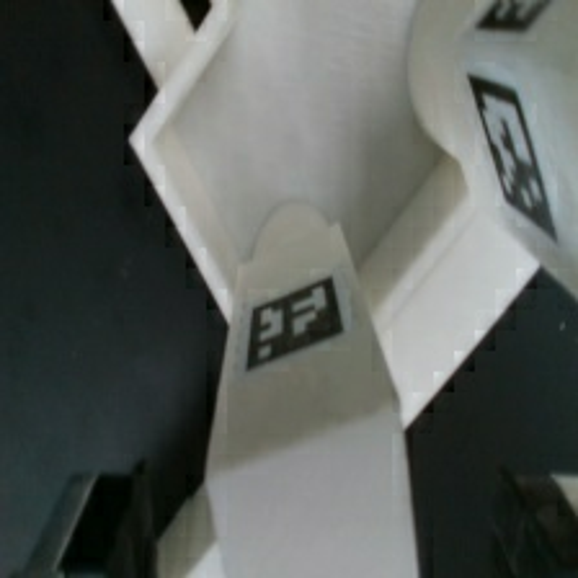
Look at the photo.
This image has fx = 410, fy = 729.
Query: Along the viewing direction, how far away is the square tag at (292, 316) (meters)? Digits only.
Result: 0.092
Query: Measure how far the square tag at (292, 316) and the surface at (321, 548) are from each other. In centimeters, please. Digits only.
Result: 3.3
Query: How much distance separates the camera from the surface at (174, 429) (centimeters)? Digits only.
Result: 15.9
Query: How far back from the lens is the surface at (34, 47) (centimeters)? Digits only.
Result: 13.2
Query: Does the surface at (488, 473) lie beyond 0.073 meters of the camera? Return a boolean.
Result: true
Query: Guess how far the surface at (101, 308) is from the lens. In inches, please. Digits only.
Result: 5.9
